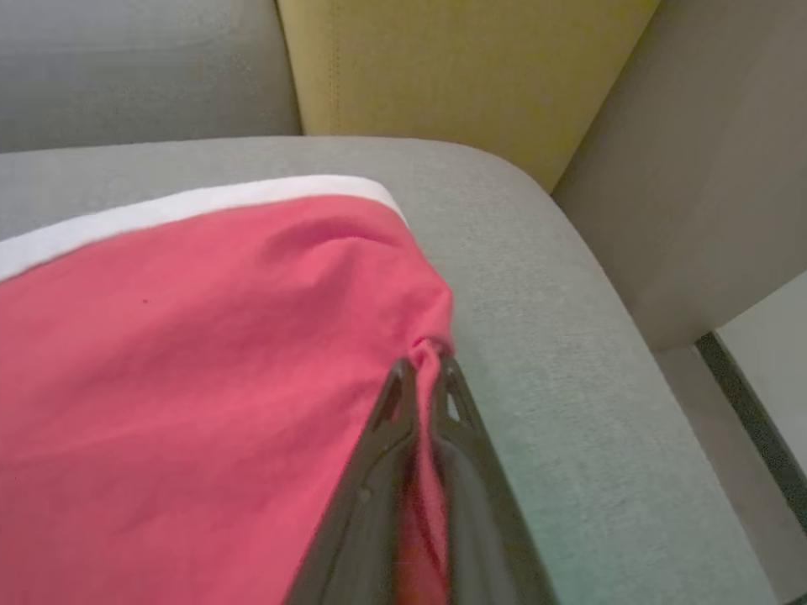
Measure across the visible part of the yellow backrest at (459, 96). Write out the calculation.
True size ≈ 29.9 cm
Edges: (297, 96), (606, 96)
Size in pixels = 606 - 297 = 309 px
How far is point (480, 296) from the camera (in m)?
0.21
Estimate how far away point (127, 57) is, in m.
0.33
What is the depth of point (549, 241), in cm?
25.5
